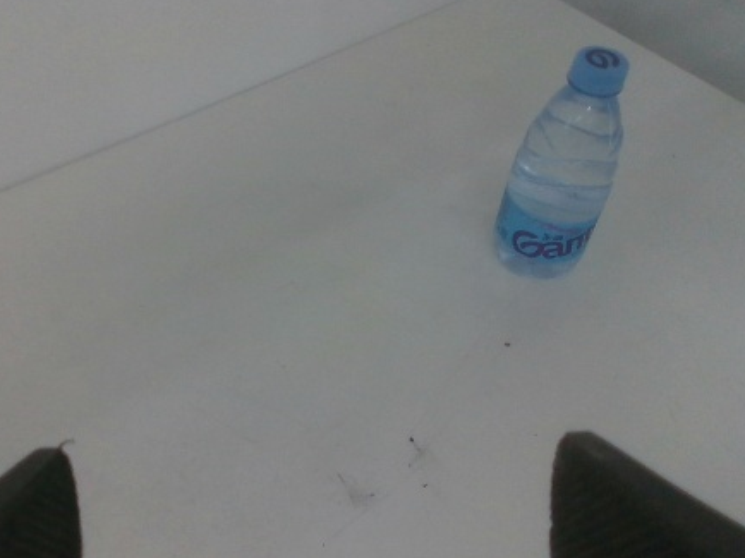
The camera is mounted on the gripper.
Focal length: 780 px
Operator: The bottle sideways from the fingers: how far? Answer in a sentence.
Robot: The left-right offset of the bottle with respect to the end effector is 6.5 in to the right.
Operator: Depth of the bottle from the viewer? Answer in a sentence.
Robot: In camera coordinates, the bottle has a depth of 18.7 in.
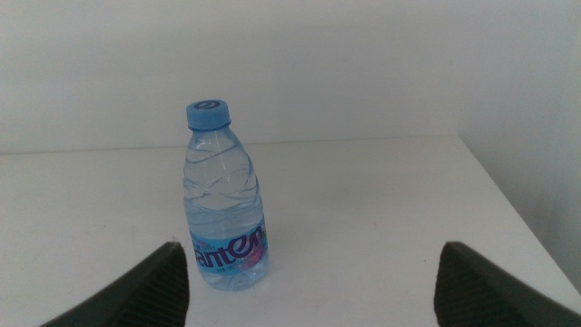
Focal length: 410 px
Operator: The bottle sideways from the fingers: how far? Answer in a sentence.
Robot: The left-right offset of the bottle with respect to the end effector is 2.3 in to the left.
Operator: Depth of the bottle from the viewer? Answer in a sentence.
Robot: In camera coordinates, the bottle has a depth of 12.8 in.
